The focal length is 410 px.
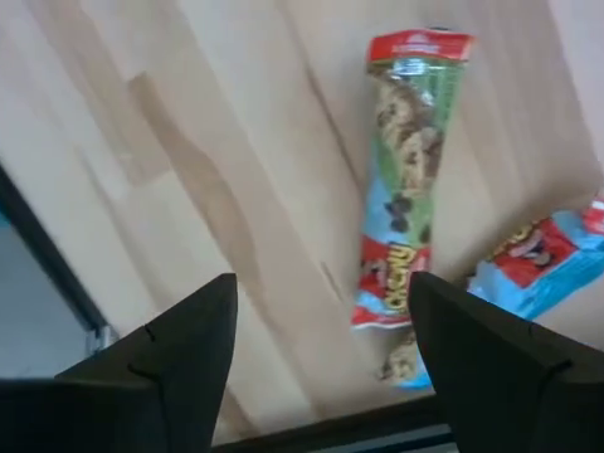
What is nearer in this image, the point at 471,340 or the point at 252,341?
the point at 471,340

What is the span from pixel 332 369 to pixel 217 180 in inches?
4.83

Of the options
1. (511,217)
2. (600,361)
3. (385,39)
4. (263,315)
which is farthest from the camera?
(263,315)

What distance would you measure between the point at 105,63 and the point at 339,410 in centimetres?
22.6

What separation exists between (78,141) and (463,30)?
193 millimetres

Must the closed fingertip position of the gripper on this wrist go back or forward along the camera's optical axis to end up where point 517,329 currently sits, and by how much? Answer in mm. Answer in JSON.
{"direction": "back", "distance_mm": 35}

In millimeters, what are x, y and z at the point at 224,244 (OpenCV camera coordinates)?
(-41, 10, 218)

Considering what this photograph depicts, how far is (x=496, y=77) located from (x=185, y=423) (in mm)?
167

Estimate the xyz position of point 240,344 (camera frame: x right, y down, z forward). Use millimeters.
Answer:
(-36, 69, 239)

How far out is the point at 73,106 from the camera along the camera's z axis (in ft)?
0.678

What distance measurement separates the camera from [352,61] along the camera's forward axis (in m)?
0.174

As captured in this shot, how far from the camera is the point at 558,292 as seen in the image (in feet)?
0.571

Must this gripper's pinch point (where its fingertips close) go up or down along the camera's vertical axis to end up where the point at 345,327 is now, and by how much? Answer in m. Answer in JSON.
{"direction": "down", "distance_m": 0.037}

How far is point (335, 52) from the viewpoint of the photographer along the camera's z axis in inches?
6.86

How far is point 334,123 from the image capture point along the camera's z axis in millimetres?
185

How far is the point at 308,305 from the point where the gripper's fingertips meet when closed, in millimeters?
114

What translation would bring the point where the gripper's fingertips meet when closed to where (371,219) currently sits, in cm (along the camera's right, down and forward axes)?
(2.3, -2.1, 7.4)

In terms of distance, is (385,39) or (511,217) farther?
(511,217)

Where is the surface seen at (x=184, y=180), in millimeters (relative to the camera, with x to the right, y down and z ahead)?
(-61, -24, 209)

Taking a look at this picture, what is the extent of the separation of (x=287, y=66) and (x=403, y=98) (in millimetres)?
55

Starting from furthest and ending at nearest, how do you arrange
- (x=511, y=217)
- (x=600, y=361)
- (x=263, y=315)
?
1. (x=263, y=315)
2. (x=511, y=217)
3. (x=600, y=361)

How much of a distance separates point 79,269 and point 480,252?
8.81 inches

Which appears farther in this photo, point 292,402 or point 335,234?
point 292,402

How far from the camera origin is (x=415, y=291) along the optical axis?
0.104 metres

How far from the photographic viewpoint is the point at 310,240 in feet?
0.680

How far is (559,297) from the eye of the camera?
176 millimetres

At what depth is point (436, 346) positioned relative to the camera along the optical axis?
0.304ft
